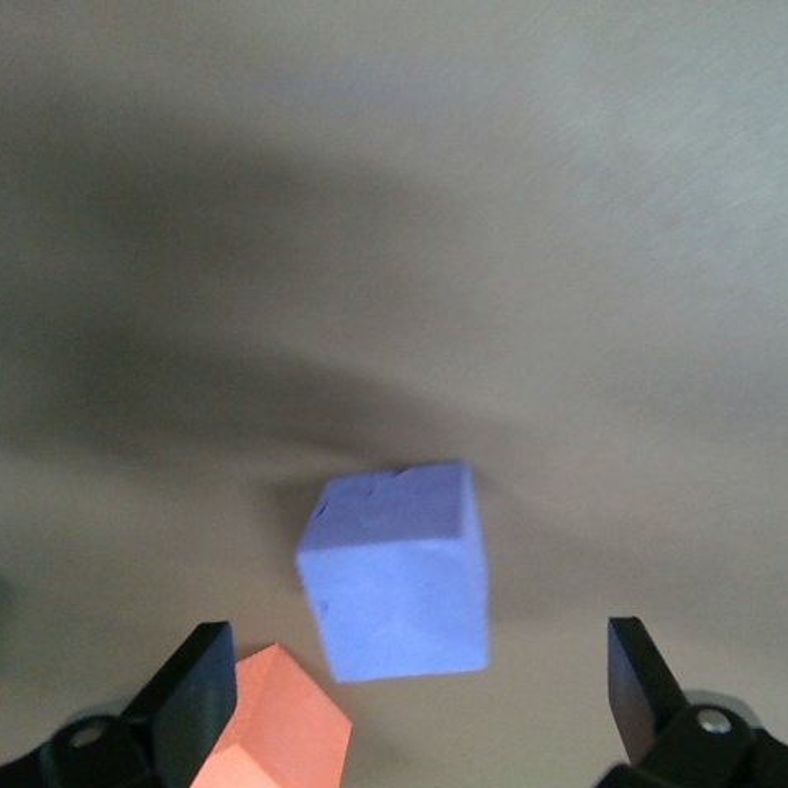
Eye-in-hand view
Q1. Determine if the end effector, advanced 3cm along its pointing direction, would still be short of the light blue block @ 389,554.
A) No
B) Yes
A1. B)

Q2. how far do I still have to push forward to be even with the orange block @ 284,739
A) 15cm
B) 10cm
A2. B)

Q3. the move, not forward, that aims the claw at the orange block @ 284,739?
A) right by 7cm / up by 11cm
B) right by 7cm / down by 11cm
C) left by 7cm / down by 11cm
D) left by 7cm / up by 11cm
A3. C)

Q4. Before grasping the light blue block @ 389,554, does the gripper need to go left?
A) No
B) Yes
A4. B)

